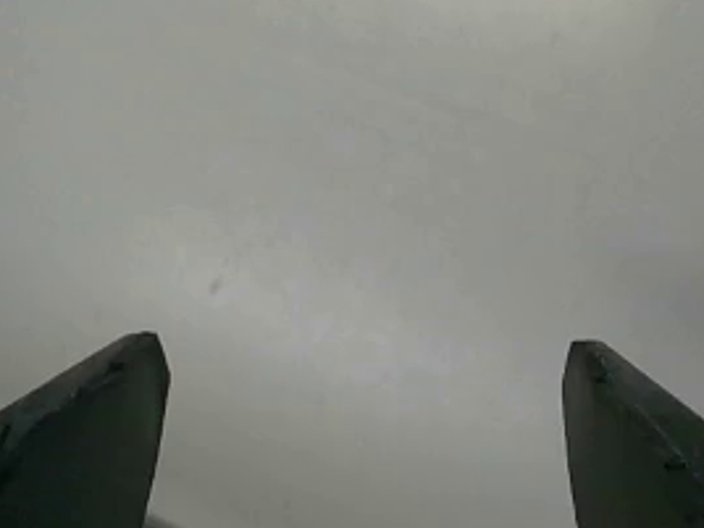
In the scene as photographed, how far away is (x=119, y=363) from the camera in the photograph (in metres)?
0.133

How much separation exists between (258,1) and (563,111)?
12.0 cm

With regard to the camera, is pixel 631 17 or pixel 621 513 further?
pixel 631 17

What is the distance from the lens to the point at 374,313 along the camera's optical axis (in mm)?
388

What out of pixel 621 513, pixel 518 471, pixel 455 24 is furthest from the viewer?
pixel 518 471

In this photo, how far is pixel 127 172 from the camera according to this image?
417 millimetres

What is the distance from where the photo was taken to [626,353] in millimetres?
355

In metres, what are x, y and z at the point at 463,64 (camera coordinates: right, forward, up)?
(0.039, 0.356, 0.069)

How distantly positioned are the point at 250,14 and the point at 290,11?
1.6cm

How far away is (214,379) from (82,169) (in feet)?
0.331

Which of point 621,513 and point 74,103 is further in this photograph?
point 74,103

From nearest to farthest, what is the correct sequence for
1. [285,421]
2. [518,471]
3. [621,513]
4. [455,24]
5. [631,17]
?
[621,513] → [631,17] → [455,24] → [518,471] → [285,421]

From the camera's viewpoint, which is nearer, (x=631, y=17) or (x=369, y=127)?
(x=631, y=17)

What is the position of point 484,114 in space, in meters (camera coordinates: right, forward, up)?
(0.046, 0.356, 0.052)

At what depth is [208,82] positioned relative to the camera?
395 mm

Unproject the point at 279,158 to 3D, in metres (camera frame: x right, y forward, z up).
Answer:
(-0.027, 0.390, 0.040)

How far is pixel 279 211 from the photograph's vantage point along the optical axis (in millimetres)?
395

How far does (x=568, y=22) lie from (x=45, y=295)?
0.247m

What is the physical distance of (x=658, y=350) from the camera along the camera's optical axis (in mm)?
350

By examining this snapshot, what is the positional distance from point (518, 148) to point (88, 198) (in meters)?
0.181

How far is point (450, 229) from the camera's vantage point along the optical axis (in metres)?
0.370

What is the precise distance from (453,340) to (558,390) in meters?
0.042

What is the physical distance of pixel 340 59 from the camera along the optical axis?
0.372 m
